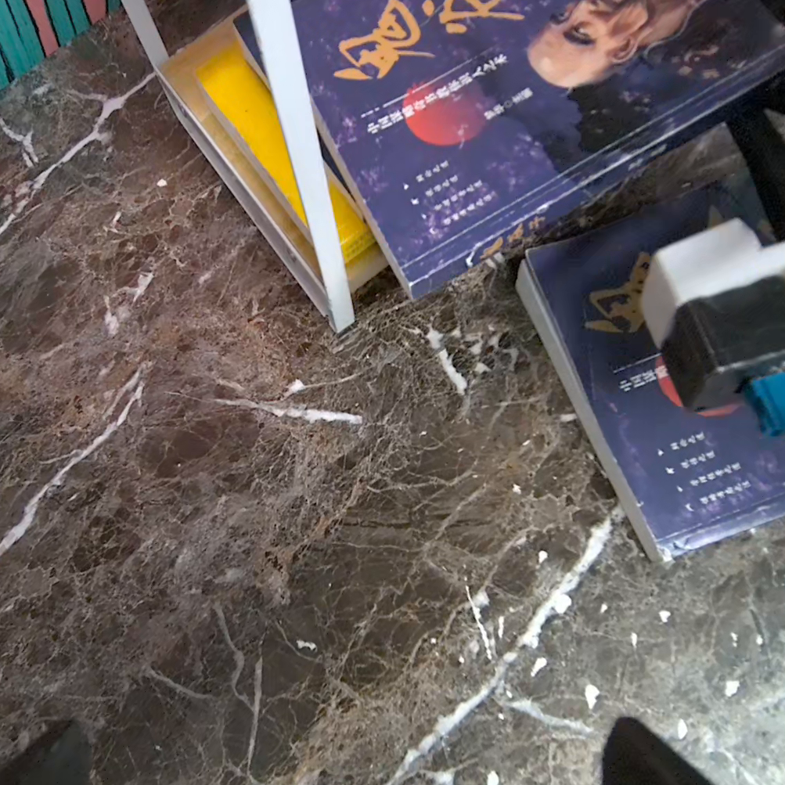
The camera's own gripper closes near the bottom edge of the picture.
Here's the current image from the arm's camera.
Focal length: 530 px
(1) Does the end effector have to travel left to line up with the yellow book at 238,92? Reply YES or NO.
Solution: YES.
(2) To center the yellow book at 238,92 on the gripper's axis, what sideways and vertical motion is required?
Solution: Left 5.6 centimeters and up 12.0 centimeters.
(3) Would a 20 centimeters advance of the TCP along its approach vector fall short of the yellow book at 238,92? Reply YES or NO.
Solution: YES.
